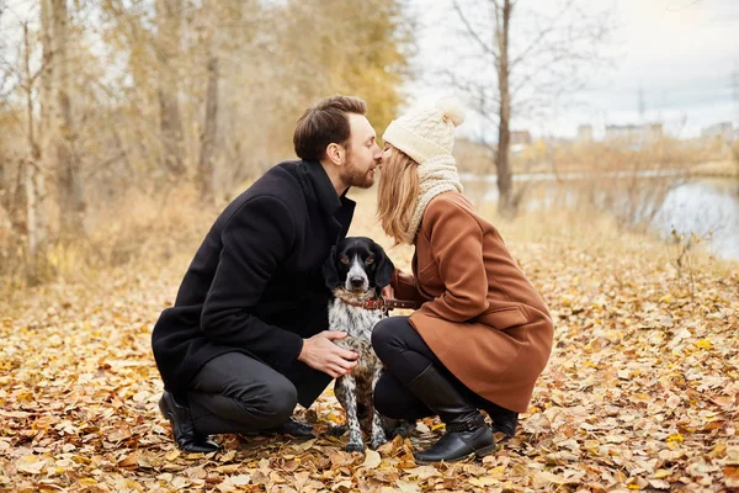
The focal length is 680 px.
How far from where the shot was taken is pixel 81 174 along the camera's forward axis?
11.8 meters

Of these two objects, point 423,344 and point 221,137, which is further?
point 221,137

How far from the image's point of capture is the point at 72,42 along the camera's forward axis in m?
9.88

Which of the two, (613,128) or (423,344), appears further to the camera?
(613,128)

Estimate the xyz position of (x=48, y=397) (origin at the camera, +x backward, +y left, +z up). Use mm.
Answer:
(-4516, 2118, -996)

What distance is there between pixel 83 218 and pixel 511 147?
9.09 meters

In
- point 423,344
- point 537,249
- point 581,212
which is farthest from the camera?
point 581,212

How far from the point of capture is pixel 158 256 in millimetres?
11570

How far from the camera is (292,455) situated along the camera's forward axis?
11.4 ft

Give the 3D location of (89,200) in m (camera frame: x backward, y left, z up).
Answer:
(-13.34, 5.46, 0.90)

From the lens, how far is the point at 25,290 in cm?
898

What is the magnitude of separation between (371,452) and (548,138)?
12.0 metres

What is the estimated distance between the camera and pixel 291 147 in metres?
26.5

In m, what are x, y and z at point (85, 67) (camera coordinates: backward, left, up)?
(-10.84, 4.50, 2.84)

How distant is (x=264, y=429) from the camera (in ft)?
12.2

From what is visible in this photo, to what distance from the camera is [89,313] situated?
7801 millimetres

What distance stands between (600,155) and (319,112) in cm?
1009

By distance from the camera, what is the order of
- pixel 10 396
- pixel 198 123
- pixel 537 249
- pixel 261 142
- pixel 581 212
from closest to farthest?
1. pixel 10 396
2. pixel 537 249
3. pixel 581 212
4. pixel 198 123
5. pixel 261 142

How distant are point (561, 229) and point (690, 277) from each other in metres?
6.08

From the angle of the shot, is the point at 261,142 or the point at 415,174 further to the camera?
the point at 261,142

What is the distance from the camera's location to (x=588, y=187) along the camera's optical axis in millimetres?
12719

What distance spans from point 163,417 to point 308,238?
1468mm

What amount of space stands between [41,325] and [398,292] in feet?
16.4
